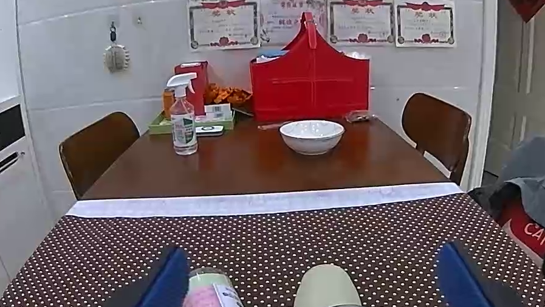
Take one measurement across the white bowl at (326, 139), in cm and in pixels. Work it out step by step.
Real size ~ 14.8 cm
Edge pixels: (282, 137), (341, 137)
Apparent size = 341 - 282 = 59 px
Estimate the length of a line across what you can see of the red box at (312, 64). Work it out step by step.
Real size ~ 40.8 cm
Edge pixels: (250, 68), (369, 62)
Apparent size = sqrt((369 - 250)**2 + (68 - 62)**2) = 119 px
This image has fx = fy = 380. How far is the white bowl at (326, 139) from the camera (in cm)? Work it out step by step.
Depth = focal length * real size / apparent size = 380 * 14.8 / 59 = 95.3 cm
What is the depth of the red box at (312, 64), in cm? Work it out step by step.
Depth = focal length * real size / apparent size = 380 * 40.8 / 119 = 130.3 cm
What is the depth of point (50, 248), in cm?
51.7
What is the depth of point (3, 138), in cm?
114.5
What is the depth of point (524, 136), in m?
2.246
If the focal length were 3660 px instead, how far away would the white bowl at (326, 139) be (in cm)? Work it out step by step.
Depth = focal length * real size / apparent size = 3660 * 14.8 / 59 = 918.1 cm
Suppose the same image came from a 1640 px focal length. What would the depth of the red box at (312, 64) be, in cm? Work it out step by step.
Depth = focal length * real size / apparent size = 1640 * 40.8 / 119 = 562.3 cm
